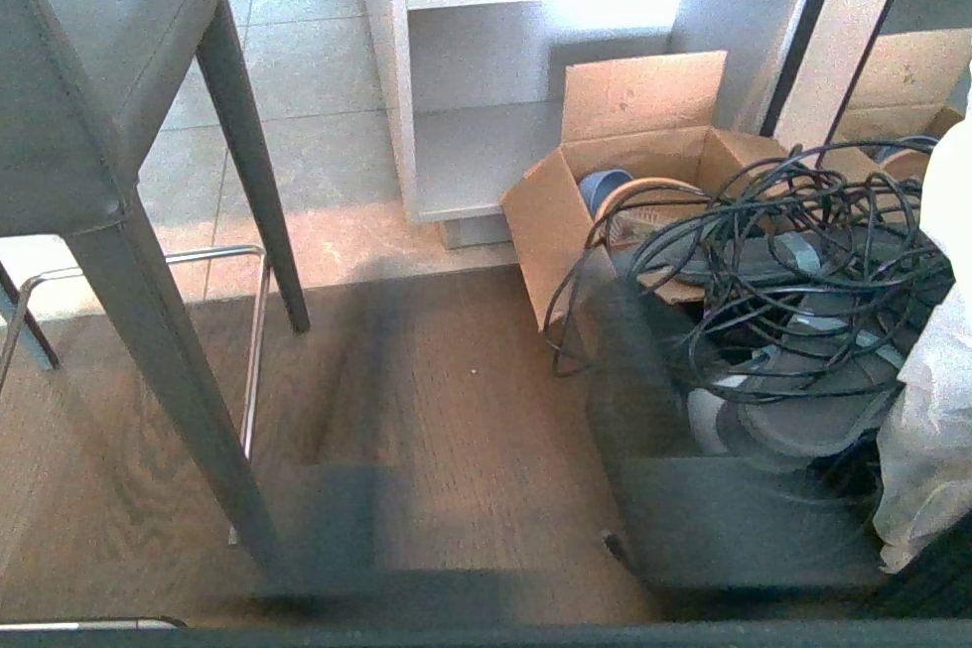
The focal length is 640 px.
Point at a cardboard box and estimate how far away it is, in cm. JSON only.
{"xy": [637, 110], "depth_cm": 93.9}
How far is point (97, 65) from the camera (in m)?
0.418
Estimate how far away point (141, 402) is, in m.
0.919
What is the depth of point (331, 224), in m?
1.196
